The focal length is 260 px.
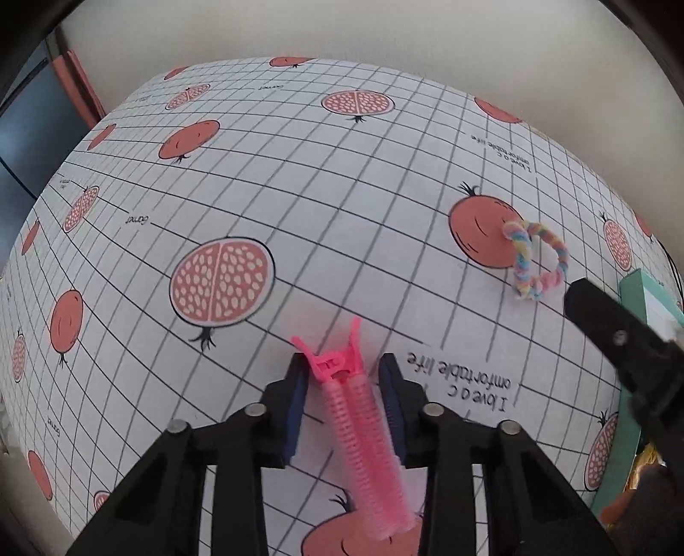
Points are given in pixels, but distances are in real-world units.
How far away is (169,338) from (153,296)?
0.033 metres

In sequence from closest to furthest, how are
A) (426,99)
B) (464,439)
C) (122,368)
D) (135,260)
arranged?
(464,439)
(122,368)
(135,260)
(426,99)

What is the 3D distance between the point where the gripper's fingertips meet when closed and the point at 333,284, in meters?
0.042

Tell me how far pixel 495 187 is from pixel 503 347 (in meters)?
0.125

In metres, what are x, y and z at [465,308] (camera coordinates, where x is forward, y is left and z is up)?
(0.137, -0.070, -0.008)

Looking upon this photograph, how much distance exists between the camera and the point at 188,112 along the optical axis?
0.724ft

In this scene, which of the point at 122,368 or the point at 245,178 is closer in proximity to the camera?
the point at 122,368

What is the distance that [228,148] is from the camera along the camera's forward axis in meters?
0.186

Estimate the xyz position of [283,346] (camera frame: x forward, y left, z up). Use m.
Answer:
(0.130, 0.029, -0.027)

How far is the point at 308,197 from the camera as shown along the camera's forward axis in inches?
6.42

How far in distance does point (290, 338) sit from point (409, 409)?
2.87 inches

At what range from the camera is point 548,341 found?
12.8cm

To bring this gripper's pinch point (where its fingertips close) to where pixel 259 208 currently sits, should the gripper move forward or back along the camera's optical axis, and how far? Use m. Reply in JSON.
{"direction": "forward", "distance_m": 0.030}

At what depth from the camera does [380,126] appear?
192 millimetres

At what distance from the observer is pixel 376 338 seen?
13.2cm

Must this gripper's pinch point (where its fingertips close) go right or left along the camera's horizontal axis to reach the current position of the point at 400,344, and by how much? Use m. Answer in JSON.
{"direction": "right", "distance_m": 0.031}

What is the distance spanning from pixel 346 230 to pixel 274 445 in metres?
0.122

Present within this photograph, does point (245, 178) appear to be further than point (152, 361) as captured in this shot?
Yes

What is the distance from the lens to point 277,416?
77 millimetres

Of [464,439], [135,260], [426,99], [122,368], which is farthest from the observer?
[426,99]

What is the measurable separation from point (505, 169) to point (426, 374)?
188 millimetres

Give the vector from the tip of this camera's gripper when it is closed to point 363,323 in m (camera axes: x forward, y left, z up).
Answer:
(0.004, -0.012, 0.020)

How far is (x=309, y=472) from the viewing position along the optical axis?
108mm

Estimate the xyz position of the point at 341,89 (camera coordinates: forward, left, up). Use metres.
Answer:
(0.218, -0.001, 0.219)

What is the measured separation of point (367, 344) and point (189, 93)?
1.326 feet

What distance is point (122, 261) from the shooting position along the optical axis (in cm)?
15.0

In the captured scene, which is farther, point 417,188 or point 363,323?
point 417,188
